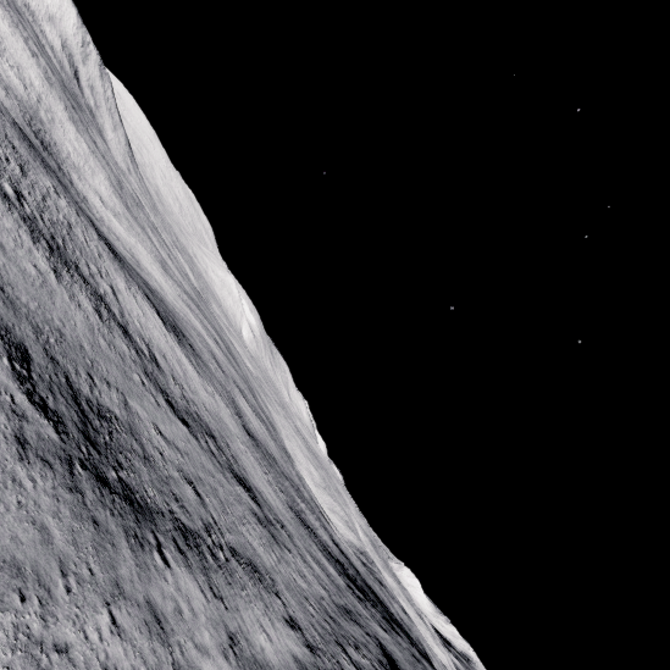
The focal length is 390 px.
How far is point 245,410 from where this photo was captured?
66.8 meters

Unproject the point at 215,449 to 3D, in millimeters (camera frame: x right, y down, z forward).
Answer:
(-9969, 9535, 31124)

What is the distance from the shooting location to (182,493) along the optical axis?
61.6 feet

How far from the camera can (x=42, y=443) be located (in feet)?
38.0

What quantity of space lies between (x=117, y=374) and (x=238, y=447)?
2178 centimetres

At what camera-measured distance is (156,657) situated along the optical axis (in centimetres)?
993

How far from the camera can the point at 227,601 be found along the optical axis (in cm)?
1559

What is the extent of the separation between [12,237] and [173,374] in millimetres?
16985

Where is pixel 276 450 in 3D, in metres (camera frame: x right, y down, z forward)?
(-11.68, 22.70, 73.86)

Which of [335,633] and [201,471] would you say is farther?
[335,633]

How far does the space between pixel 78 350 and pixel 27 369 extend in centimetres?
540

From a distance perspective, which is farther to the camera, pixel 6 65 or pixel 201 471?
pixel 6 65

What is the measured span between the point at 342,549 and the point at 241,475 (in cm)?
4794

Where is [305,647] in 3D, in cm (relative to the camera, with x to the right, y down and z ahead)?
(-165, 1675, 1985)

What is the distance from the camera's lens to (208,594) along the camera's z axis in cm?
1451

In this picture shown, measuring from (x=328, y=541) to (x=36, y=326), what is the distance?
5440 centimetres

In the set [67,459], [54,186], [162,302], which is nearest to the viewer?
[67,459]

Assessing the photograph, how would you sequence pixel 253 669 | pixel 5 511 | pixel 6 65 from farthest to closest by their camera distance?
pixel 6 65 → pixel 253 669 → pixel 5 511

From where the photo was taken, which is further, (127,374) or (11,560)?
(127,374)

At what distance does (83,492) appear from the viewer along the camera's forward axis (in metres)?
11.7

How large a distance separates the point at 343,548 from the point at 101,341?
70669 millimetres

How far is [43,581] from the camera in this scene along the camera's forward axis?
8292 mm

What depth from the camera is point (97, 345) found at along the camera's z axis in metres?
21.5
